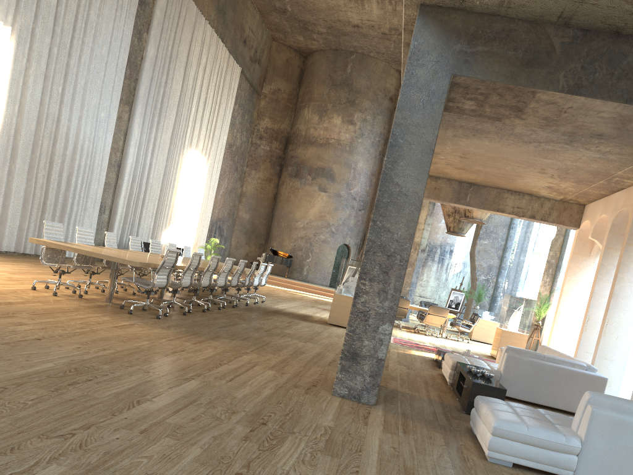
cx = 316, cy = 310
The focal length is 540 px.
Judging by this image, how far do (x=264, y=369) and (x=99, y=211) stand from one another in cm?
1139

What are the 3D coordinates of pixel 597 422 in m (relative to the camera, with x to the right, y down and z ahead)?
(2.17, 0.86, 4.19)

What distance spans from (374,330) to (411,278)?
45.2ft

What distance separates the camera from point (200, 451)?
324cm

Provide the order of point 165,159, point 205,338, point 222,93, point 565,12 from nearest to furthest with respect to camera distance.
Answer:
point 565,12, point 205,338, point 165,159, point 222,93

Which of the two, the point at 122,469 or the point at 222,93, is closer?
the point at 122,469

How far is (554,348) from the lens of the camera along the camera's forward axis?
493 inches

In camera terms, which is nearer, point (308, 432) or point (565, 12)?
point (308, 432)

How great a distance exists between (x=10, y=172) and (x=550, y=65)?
10.8 meters

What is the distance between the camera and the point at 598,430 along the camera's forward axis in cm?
419

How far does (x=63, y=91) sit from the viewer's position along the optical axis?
12496mm

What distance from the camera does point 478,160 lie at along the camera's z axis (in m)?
10.4

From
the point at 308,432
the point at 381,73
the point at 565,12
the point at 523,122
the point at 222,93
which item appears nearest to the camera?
the point at 308,432

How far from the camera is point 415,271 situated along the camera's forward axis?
61.7 ft

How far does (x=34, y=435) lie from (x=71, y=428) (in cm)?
23

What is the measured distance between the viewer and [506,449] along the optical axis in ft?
14.1

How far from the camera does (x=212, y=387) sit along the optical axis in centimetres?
473

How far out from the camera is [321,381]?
5.96 m

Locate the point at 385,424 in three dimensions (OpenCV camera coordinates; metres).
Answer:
(0.61, 1.00, 4.77)

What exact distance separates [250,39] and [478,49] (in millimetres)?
21362

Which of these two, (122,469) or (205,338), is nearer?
(122,469)

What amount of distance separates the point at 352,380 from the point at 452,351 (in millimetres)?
4953

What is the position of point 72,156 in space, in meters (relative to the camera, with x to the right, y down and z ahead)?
(-5.99, -3.79, 13.30)
